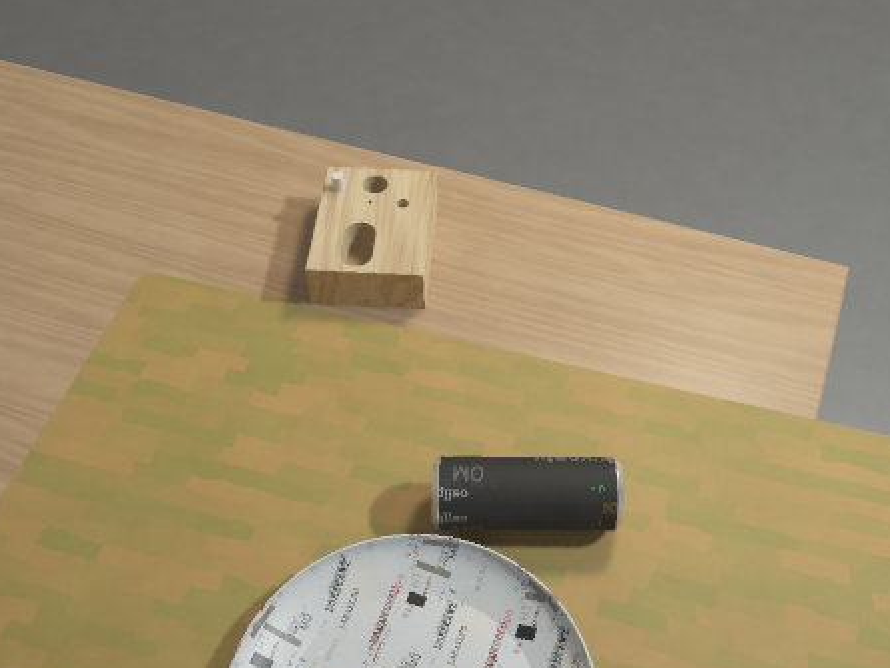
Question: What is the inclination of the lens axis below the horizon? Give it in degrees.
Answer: 51°.

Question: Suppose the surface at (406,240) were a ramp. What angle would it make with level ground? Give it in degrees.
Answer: 0°.

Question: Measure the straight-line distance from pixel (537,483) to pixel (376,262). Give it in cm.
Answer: 25.3 cm.

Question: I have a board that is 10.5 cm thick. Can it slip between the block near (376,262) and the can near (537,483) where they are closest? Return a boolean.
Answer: True

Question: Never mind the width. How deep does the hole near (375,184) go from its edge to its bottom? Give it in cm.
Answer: 1.5 cm.

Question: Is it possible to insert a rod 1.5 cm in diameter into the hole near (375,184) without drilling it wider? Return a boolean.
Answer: True

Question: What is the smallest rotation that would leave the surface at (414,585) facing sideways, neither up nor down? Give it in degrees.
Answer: 70°.

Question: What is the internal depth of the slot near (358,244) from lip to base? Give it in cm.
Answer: 3.0 cm.

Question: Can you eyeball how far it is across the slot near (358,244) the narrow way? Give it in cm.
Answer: 2.7 cm.

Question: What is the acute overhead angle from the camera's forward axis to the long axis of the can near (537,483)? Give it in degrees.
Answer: 87°.

